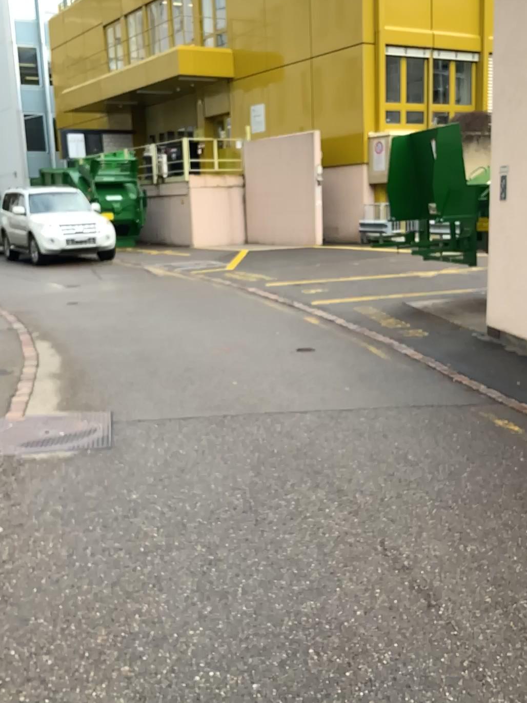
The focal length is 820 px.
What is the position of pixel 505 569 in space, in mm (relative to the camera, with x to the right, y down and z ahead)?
(1006, 905, 3377)

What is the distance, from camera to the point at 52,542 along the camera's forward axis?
3.66 metres

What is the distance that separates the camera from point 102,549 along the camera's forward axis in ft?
11.7

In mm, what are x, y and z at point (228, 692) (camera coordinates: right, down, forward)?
(-108, 1076, 2574)

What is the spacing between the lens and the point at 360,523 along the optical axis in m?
3.85

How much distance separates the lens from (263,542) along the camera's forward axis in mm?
3640

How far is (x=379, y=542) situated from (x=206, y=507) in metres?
0.88

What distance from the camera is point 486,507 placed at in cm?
401

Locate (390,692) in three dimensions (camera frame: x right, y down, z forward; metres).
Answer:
(0.40, 1.08, 2.57)

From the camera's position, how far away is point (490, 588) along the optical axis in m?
3.22

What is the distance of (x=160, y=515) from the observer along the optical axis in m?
3.94

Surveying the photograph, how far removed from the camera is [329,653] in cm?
277

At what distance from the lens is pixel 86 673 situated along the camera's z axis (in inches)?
106
